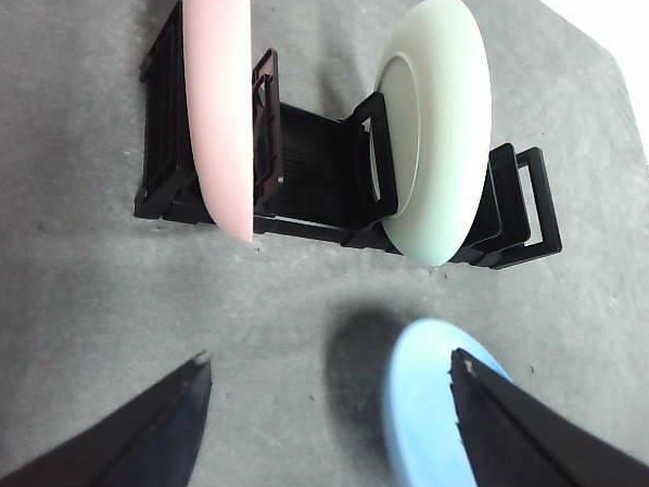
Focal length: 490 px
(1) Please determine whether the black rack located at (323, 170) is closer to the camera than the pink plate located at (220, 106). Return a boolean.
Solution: False
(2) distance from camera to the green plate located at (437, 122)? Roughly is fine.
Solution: 30 centimetres
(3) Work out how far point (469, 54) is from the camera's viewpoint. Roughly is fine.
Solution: 29 centimetres
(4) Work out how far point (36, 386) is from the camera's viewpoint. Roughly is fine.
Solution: 27 centimetres
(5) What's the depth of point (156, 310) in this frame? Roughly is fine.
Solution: 32 centimetres
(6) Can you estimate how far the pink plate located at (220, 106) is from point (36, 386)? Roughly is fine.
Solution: 19 centimetres
